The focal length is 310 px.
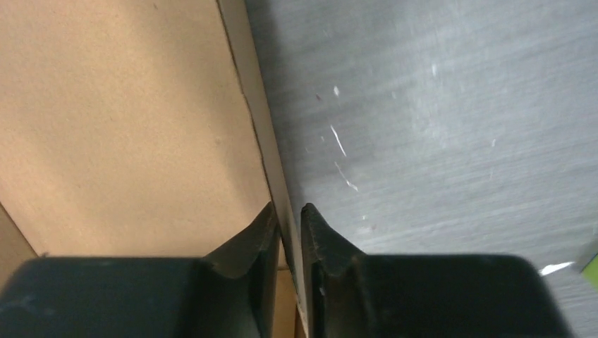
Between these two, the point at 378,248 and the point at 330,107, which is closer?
the point at 330,107

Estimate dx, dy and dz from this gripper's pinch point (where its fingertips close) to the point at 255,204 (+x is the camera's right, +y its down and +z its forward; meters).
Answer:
(-0.020, 0.000, 0.025)

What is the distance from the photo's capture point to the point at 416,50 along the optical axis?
13.3 centimetres

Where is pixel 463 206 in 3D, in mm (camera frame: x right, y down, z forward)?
(92, 19, 166)

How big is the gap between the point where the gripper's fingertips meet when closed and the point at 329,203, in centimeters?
3.1

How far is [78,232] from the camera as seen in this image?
194 millimetres

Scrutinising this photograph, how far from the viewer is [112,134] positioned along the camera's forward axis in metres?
0.161

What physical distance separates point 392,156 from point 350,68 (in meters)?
0.050

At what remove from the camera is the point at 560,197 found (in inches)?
6.25

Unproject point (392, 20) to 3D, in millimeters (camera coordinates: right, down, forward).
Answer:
(41, -65, 129)

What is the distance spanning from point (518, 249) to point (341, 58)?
150 millimetres

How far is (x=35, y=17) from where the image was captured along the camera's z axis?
0.451ft

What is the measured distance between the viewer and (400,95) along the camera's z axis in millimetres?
142

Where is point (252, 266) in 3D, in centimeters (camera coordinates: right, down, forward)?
(-1.0, 2.2, 7.2)

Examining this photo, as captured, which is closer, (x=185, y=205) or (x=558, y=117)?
(x=558, y=117)

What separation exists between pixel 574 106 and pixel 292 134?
0.431ft

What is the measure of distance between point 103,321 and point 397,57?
0.460 feet

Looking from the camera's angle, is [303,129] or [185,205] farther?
[185,205]

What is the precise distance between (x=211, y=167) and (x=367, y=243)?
10.1cm

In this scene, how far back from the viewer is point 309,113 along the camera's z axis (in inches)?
5.89

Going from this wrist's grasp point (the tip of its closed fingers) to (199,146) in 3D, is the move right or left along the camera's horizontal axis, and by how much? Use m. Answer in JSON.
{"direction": "left", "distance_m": 0.047}

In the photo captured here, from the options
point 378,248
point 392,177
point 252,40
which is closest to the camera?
point 252,40

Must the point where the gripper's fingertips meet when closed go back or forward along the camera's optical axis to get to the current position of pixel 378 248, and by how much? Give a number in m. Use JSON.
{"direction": "forward", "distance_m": 0.033}

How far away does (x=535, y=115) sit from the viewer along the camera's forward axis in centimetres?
14.2

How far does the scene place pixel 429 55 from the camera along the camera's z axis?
13.4 centimetres

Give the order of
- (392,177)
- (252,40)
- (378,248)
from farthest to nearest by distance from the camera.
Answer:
1. (378,248)
2. (392,177)
3. (252,40)

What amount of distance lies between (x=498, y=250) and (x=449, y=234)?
0.104ft
